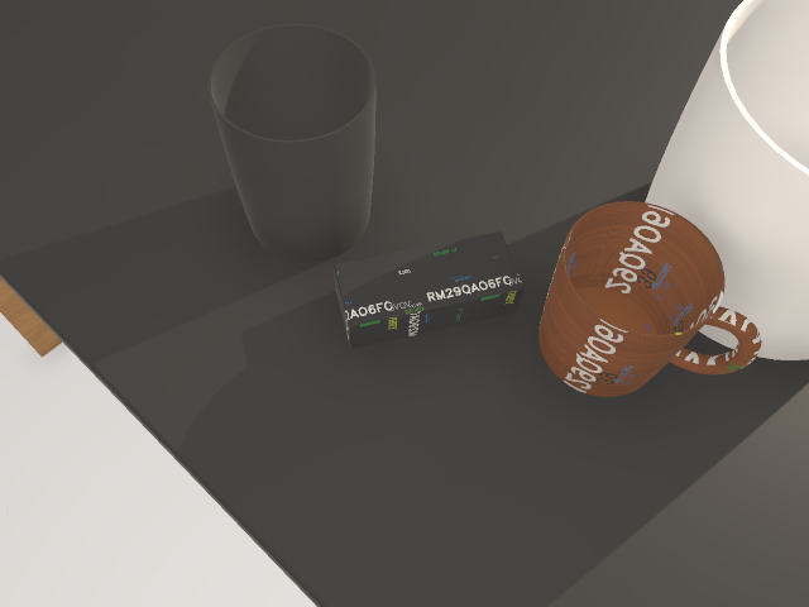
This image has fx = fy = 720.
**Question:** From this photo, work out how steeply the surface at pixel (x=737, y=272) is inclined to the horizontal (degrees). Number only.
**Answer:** 88

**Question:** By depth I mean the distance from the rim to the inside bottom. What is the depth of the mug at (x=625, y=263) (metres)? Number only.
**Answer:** 0.073

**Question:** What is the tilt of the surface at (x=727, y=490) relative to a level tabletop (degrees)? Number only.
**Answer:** 0

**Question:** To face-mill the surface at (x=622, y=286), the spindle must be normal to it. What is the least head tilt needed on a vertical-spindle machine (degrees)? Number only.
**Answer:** 85

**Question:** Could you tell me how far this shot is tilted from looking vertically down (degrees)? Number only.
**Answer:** 30

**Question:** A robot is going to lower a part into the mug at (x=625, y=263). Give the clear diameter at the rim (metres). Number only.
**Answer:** 0.072

